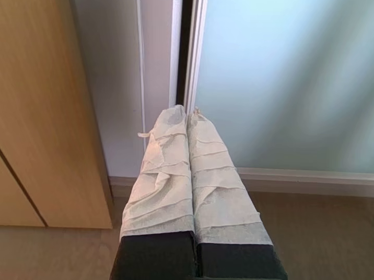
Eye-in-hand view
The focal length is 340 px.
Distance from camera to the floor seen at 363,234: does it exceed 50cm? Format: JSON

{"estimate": true}

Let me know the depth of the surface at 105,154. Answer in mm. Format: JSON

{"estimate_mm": 701}

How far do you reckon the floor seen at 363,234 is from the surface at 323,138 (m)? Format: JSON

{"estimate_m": 0.265}

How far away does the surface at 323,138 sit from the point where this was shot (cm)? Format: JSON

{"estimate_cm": 72.5}

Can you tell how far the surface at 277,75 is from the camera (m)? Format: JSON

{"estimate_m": 0.588}

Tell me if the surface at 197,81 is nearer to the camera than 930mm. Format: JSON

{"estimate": true}

